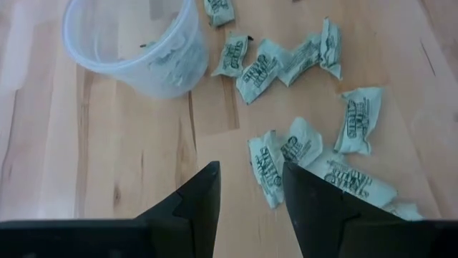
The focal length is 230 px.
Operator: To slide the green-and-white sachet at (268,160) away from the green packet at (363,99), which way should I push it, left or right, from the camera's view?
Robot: left
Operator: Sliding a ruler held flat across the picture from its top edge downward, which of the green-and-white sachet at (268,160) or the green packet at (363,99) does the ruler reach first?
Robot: the green packet
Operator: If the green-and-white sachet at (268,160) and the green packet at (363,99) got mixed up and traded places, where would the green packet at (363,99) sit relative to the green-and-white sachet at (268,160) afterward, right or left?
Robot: left
